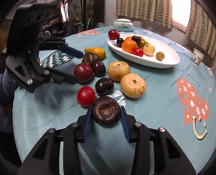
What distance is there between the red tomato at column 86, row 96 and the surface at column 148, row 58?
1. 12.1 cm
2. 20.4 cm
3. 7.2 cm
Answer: 2
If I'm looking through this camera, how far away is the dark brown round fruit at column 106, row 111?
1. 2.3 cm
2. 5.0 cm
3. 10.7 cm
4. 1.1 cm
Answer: 3
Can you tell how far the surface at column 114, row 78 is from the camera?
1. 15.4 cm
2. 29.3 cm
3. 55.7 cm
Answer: 1
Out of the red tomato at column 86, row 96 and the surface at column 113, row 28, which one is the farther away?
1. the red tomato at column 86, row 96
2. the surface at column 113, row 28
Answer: 2
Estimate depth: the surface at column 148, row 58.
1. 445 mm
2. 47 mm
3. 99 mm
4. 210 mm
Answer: 4
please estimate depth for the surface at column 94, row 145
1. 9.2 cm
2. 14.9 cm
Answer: 1
